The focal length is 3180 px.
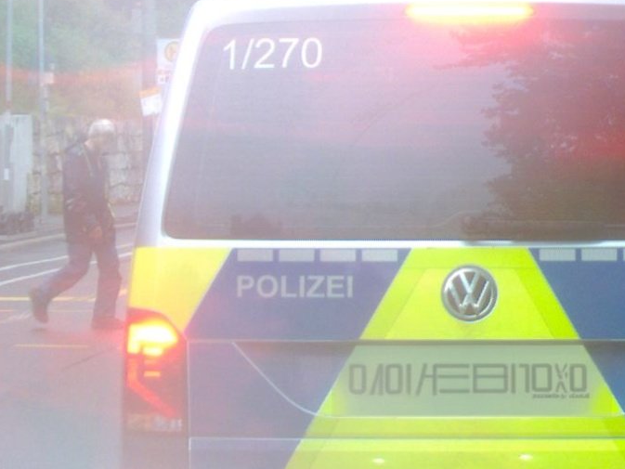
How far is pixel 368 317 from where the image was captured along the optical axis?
791cm

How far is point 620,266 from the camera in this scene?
786 cm

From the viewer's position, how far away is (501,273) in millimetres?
7866

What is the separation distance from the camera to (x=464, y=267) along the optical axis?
25.8 feet
